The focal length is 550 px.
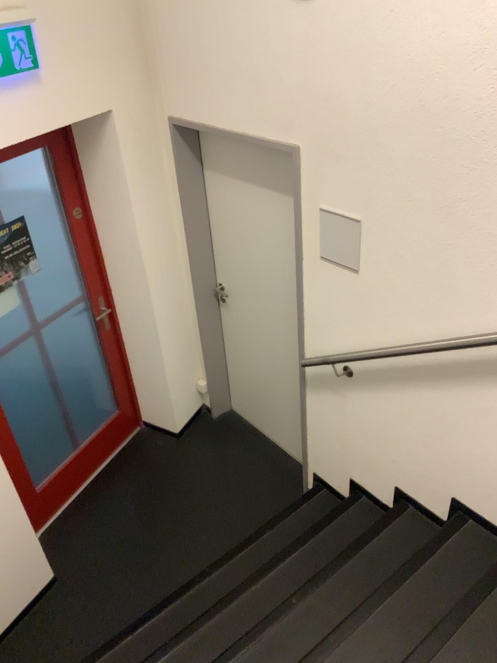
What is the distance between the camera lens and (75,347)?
11.6ft

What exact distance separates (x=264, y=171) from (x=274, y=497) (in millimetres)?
1854

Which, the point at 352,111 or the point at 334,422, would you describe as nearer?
the point at 352,111

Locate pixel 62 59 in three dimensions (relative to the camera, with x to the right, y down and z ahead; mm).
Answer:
(-763, -1090, 2281)

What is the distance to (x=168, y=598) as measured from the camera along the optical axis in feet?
8.71

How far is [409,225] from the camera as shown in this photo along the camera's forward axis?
192 cm

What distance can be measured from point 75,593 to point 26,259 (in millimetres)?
1721

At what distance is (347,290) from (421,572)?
1126mm

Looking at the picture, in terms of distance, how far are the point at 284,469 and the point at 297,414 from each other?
0.41 meters

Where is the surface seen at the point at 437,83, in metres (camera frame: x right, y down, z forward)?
(0.56, -0.71, 1.63)

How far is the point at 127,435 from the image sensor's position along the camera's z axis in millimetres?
3771

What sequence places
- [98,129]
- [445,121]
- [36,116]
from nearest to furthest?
1. [445,121]
2. [36,116]
3. [98,129]

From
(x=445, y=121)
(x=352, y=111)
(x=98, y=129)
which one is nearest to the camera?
(x=445, y=121)

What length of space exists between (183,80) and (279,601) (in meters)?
2.34

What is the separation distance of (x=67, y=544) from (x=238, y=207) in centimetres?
209

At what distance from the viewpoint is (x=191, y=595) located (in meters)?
2.60

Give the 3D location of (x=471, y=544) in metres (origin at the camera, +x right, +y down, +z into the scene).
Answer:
(0.87, 0.85, 2.14)

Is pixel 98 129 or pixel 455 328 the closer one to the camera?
pixel 455 328

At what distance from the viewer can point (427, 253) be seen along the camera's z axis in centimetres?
191

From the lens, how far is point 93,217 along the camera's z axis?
3053 mm

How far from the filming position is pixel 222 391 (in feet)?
12.6

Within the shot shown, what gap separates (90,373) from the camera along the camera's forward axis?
3.57m

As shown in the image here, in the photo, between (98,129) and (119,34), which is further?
(98,129)
